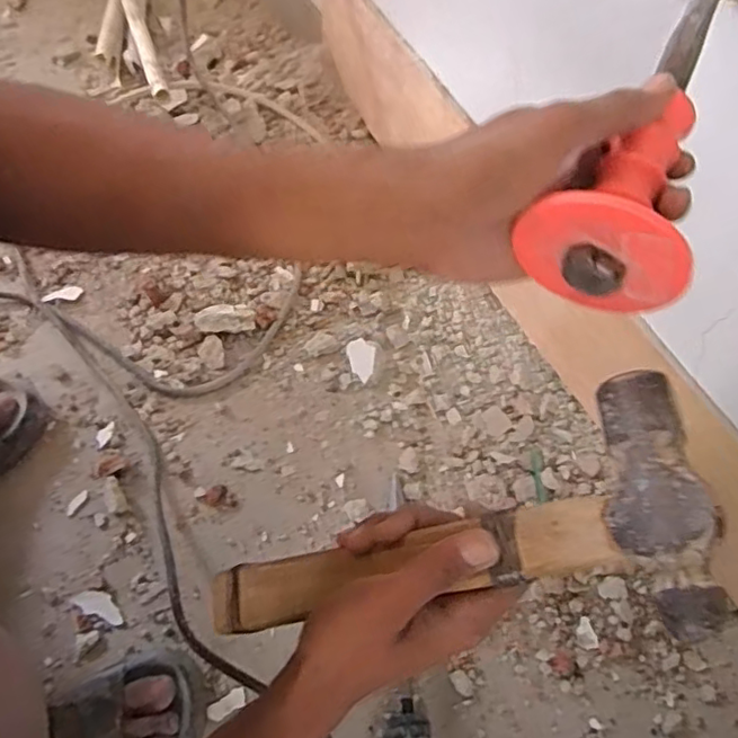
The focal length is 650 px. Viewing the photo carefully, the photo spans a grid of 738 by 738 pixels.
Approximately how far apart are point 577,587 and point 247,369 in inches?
15.72

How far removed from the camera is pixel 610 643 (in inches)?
22.17

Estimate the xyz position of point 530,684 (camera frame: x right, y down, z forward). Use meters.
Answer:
(0.142, 0.277, 0.553)

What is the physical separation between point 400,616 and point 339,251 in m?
0.172

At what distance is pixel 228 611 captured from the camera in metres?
0.404

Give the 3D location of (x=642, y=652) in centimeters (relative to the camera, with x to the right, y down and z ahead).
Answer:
(24.7, 25.7, 56.1)

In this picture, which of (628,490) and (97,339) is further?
(97,339)

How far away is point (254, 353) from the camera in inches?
28.15

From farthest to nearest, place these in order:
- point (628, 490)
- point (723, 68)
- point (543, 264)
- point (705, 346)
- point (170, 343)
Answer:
point (170, 343), point (705, 346), point (723, 68), point (543, 264), point (628, 490)

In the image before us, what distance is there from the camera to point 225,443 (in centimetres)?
66.9

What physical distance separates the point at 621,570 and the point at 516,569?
360mm

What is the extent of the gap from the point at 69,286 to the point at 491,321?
18.63 inches

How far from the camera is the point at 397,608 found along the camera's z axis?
0.294m

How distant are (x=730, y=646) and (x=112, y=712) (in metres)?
0.533

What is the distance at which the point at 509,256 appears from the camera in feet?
0.992

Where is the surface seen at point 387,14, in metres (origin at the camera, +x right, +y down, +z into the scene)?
(0.020, -0.358, 0.673)

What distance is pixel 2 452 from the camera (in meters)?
0.647

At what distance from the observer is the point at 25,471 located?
65.6cm

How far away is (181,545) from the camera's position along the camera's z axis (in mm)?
619

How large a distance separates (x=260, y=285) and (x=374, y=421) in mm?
211

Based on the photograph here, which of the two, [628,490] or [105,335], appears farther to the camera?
[105,335]

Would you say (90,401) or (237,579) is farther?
(90,401)

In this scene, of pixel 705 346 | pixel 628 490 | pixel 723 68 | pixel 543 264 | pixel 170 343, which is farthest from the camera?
pixel 170 343
